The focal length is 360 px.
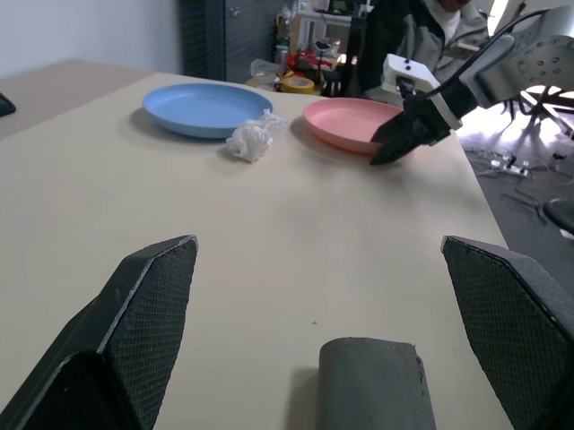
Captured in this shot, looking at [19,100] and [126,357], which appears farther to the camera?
[19,100]

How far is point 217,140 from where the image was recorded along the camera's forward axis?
47.7cm

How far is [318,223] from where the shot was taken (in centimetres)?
34.4

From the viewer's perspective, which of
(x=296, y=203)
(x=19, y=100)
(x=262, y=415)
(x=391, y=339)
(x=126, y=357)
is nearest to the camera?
(x=126, y=357)

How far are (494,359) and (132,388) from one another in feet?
0.245

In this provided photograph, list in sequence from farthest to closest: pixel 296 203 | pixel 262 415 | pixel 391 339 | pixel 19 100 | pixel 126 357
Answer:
pixel 19 100 > pixel 296 203 > pixel 391 339 > pixel 262 415 > pixel 126 357

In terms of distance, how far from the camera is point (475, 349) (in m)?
0.085

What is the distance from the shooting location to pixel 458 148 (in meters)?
0.543

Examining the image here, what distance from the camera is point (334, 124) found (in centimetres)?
55.5

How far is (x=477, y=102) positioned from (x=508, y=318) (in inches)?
15.51

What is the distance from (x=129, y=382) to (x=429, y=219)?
0.355 metres

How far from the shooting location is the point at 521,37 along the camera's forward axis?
1.181 feet

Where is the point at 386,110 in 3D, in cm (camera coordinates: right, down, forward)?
(16.9, -18.1, 60.3)

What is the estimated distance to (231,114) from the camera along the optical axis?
1.803 ft

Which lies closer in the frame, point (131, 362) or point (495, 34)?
point (131, 362)

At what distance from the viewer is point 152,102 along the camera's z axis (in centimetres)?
52.3

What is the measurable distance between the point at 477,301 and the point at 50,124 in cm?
55.5

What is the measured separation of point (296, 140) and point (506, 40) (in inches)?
10.59

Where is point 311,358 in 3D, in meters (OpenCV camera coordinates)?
(0.015, 0.089, 0.221)

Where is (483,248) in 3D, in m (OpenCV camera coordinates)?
(0.048, 0.008, 0.086)

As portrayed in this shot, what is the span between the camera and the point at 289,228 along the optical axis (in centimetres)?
33.2

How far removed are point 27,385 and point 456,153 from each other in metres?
0.565

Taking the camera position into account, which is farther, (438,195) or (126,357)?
(438,195)
